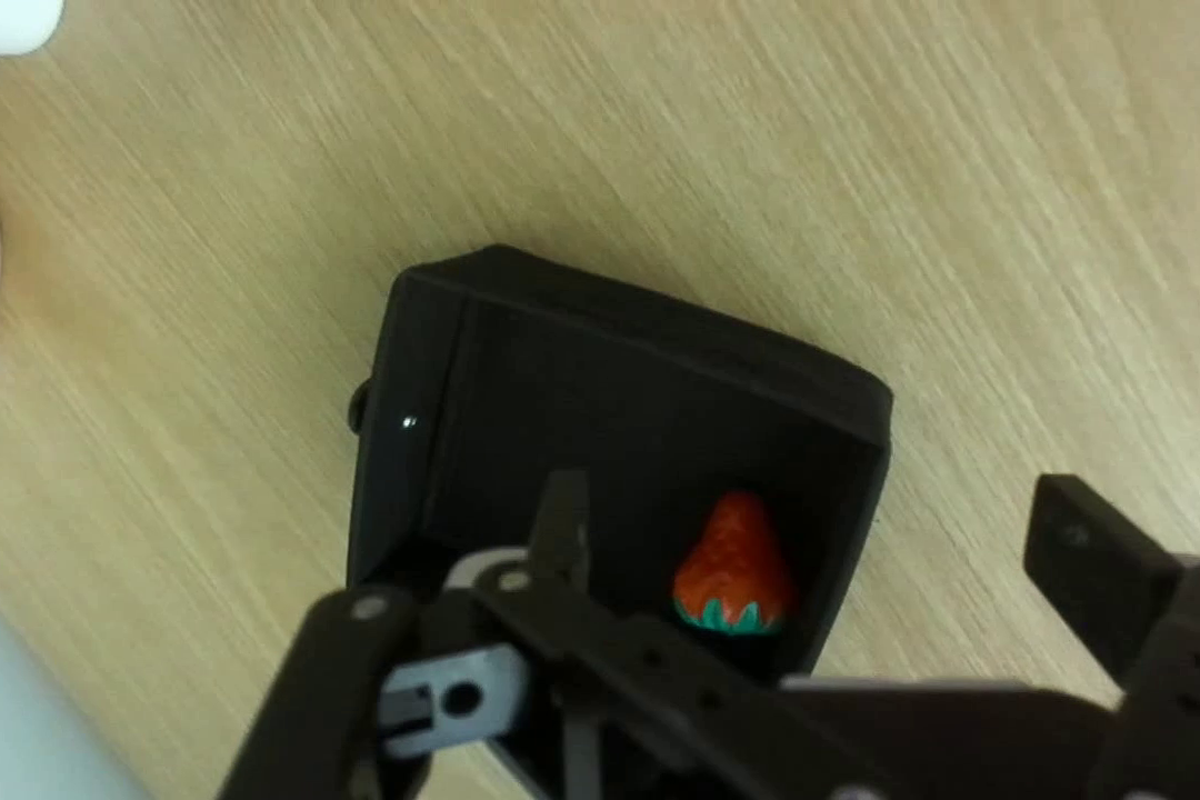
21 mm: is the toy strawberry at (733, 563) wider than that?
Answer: Yes
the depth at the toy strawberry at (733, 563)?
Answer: 11.9 in from the camera.
